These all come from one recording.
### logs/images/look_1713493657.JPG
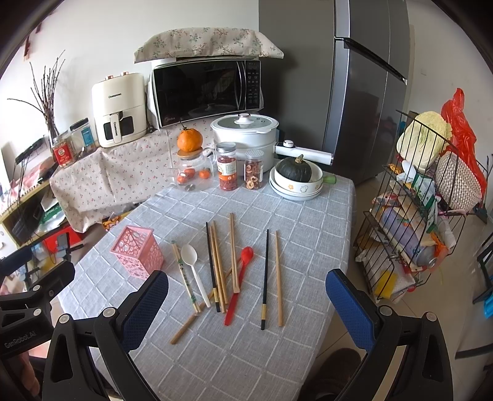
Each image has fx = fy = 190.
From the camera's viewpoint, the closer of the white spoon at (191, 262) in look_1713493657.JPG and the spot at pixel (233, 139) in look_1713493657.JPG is the white spoon at (191, 262) in look_1713493657.JPG.
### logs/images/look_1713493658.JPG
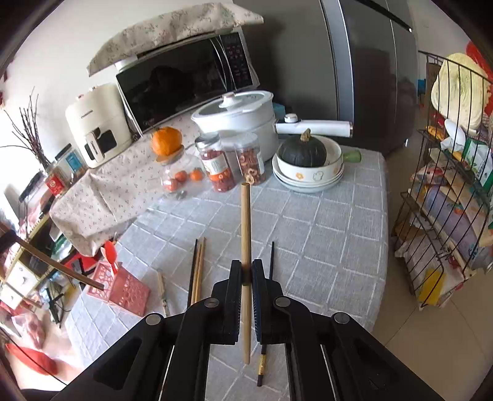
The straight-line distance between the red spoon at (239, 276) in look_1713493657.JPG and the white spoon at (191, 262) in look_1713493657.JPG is 11.1 cm.
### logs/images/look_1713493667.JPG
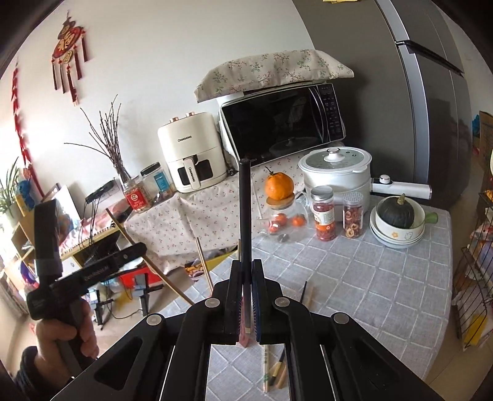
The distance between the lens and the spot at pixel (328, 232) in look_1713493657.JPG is 47.1 cm.
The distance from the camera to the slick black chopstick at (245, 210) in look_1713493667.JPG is 10.5 cm.
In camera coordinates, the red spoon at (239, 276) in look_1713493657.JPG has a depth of 38.4 cm.
